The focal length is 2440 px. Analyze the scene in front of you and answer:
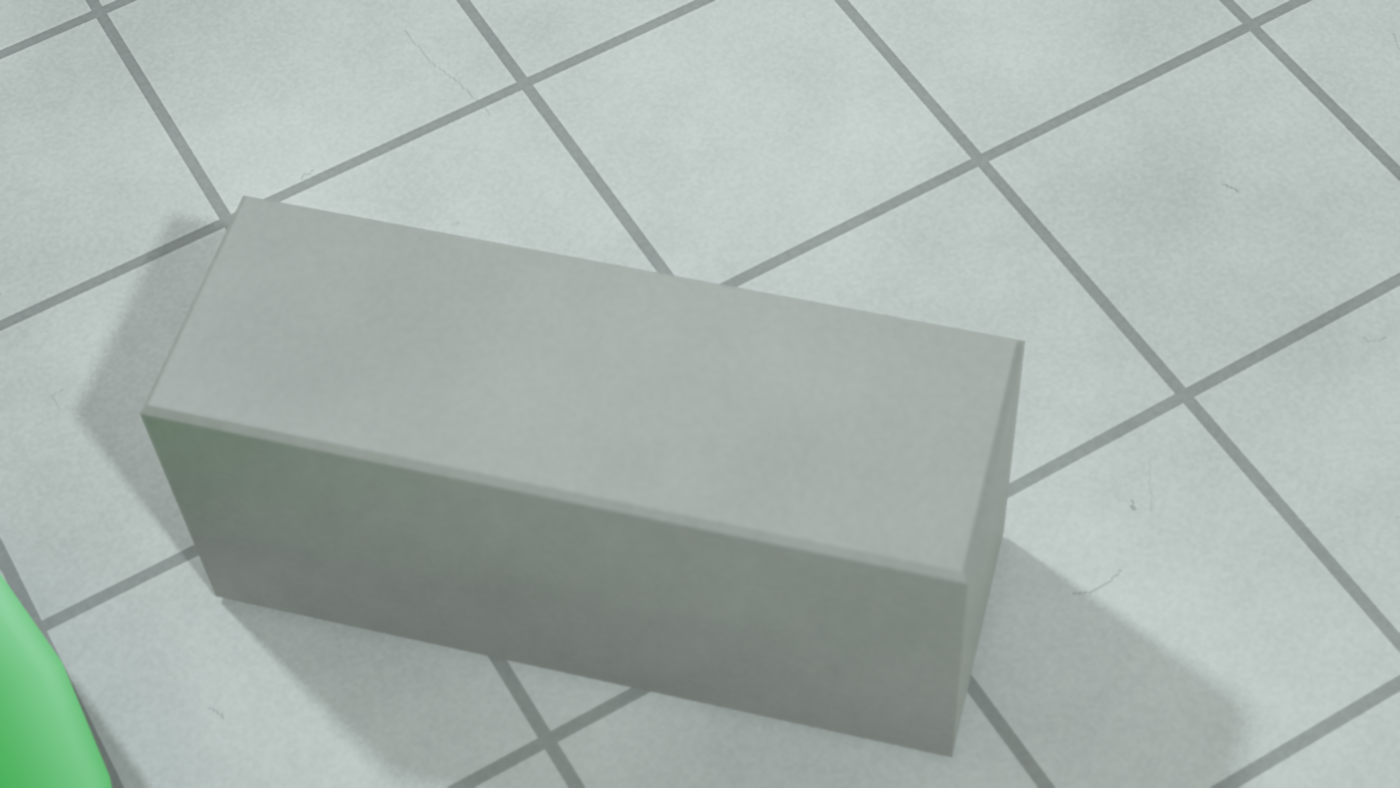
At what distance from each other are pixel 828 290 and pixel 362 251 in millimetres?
74

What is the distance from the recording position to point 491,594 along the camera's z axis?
0.948 ft

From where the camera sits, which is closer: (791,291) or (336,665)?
(336,665)

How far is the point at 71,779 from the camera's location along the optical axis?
0.921 feet

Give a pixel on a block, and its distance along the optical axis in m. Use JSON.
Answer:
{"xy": [594, 468], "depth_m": 0.267}

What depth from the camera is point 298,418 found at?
0.273 meters

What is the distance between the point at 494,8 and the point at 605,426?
11.6cm

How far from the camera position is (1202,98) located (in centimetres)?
35.0

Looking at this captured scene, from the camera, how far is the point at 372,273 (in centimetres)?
28.4

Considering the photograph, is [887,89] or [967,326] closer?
[967,326]

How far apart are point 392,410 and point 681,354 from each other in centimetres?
3.3

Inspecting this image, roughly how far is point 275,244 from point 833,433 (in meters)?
0.071

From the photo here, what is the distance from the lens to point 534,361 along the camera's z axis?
10.86 inches

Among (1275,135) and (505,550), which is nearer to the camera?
(505,550)

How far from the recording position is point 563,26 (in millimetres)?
364

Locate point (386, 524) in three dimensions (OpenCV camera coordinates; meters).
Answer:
(-0.036, 0.015, 0.281)

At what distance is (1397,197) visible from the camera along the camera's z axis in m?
0.338

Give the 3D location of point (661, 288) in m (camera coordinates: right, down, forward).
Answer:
(-0.004, -0.012, 0.281)
